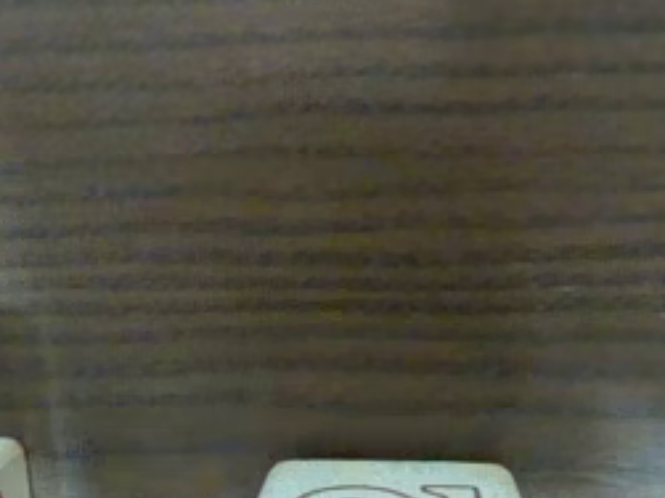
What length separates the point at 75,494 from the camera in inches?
4.43

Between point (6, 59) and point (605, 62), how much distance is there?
72mm

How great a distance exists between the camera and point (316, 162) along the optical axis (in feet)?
0.349

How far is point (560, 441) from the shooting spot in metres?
0.108

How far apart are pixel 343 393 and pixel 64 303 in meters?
0.037

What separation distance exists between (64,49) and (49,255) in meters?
0.025

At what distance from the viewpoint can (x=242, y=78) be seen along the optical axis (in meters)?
0.106

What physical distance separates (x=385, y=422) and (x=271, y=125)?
40mm

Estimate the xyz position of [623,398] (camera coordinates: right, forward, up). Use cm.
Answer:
(3.7, 10.7, -1.9)

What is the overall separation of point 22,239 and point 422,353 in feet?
0.171

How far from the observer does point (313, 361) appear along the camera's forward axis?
109 millimetres

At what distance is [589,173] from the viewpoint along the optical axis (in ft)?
0.342

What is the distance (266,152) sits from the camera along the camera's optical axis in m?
0.107

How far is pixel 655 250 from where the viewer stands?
0.105m

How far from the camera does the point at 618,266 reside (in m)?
0.105

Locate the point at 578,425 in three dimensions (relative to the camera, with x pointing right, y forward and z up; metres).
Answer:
(0.031, 0.107, -0.022)

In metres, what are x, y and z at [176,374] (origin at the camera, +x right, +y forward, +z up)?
(-0.020, 0.110, -0.016)

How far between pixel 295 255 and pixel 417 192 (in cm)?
1.7
